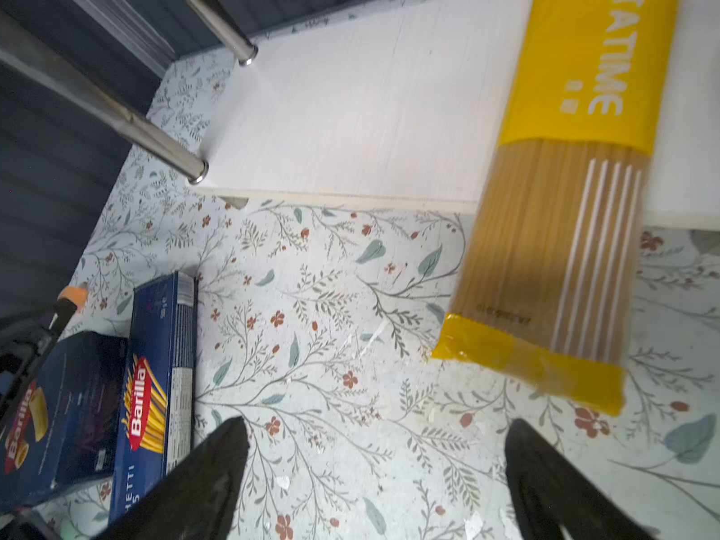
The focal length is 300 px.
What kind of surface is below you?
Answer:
It is a light surface printed with a pattern of leaves, branches and small reddish flowers.
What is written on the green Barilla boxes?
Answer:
The Barilla boxes are blue, not green.
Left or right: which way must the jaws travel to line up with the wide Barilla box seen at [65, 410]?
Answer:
Left, as far as I can tell.
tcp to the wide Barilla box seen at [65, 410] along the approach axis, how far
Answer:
About 5.8 inches, forward only.
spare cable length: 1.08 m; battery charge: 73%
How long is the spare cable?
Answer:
1.08 m
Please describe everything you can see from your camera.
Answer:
A clear and yellow packet of long, thin pasta lies across the edge of a white shelf with metal posts, sticking out over a floral-patterned surface. Two blue Barilla boxes stand at the left, with a dark object with an orange tip in front of them. Two blurry dark gripper fingers show at the bottom, and there is a dark ridged surface at the upper left.
